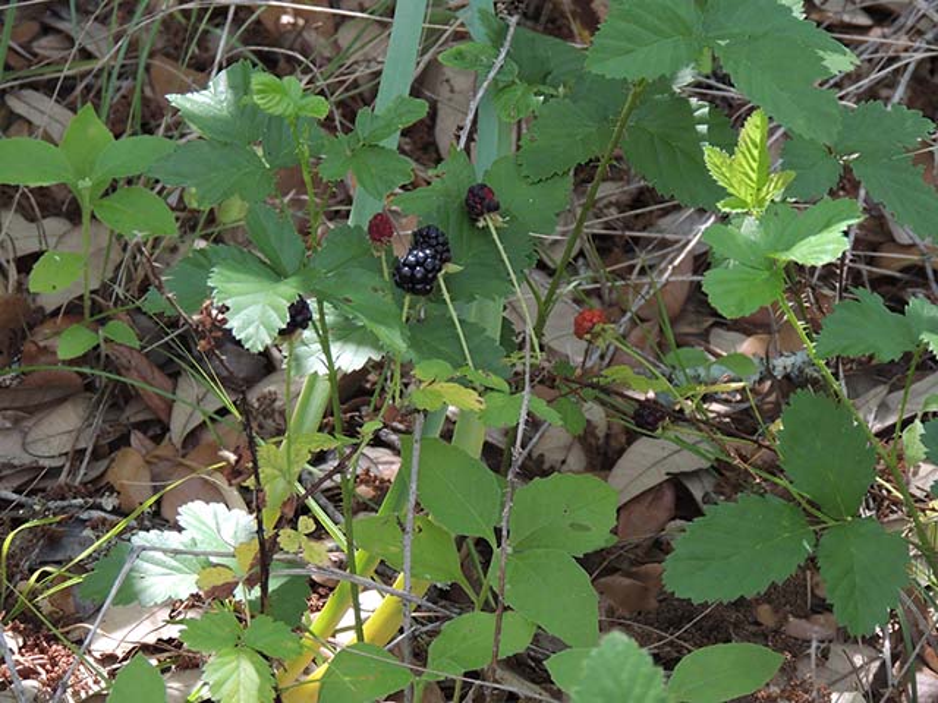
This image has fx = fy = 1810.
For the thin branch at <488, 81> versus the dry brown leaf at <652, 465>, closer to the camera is the thin branch.
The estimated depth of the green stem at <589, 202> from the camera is sixty-three centimetres.
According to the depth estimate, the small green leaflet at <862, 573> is fifty-eight centimetres from the camera.
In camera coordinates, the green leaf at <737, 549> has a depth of fifty-nine centimetres.
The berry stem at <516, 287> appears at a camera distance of fifty-eight centimetres.
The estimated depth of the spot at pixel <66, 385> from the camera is seventy-five centimetres.
